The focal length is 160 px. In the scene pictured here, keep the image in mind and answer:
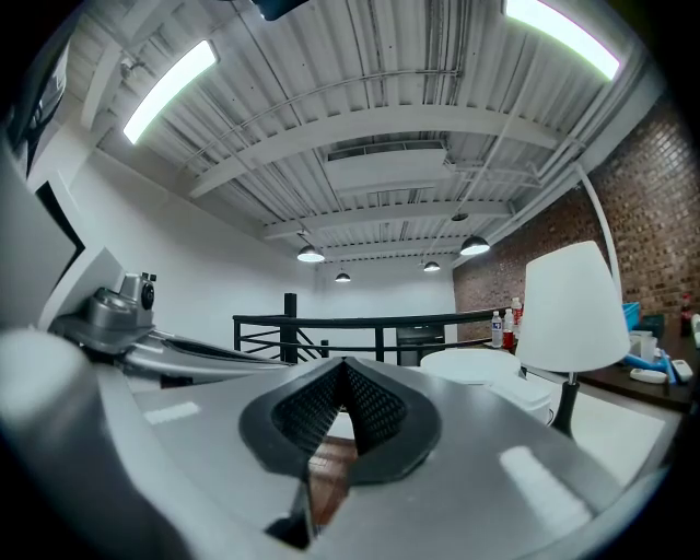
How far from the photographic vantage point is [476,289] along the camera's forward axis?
4.375m

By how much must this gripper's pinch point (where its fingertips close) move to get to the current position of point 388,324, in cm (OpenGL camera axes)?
(31.8, -29.7, -107.7)

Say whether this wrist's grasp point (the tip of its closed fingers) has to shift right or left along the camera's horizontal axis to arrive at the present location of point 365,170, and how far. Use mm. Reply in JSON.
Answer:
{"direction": "right", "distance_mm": 244}

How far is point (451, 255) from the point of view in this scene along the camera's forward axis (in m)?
5.689

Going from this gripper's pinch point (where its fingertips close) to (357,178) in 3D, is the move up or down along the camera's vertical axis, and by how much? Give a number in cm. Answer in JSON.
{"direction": "up", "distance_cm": 135.0}

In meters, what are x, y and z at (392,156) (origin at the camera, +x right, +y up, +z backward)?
(0.522, 1.389, -1.632)

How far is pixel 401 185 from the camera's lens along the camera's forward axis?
6.835 feet

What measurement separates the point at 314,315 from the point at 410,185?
5340mm

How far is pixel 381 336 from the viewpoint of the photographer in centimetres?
118.0

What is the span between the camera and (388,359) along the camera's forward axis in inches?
214.66

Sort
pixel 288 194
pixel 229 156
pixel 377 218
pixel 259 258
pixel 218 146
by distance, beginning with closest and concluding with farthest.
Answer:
pixel 218 146 < pixel 229 156 < pixel 288 194 < pixel 377 218 < pixel 259 258

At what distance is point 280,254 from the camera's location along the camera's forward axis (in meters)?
4.348

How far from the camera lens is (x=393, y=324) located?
1.177 metres

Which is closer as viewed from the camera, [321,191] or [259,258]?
[321,191]

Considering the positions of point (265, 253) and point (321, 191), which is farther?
point (265, 253)

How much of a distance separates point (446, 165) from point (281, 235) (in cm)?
337.7

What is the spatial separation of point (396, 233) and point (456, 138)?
3.016m

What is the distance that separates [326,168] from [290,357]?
273.7 cm

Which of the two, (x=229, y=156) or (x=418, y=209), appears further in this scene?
(x=418, y=209)

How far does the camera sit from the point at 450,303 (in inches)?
214.63

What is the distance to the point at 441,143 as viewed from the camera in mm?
1481

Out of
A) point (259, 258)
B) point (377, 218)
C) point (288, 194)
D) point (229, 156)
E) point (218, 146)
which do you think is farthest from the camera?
point (259, 258)

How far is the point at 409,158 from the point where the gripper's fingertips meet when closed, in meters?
2.228

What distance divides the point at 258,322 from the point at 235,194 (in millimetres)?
2459

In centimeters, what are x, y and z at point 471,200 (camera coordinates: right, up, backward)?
(257.1, 157.4, -275.2)

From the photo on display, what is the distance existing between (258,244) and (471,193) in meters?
4.652

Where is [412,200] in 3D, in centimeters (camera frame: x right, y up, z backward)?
(129.4, 150.1, -295.3)
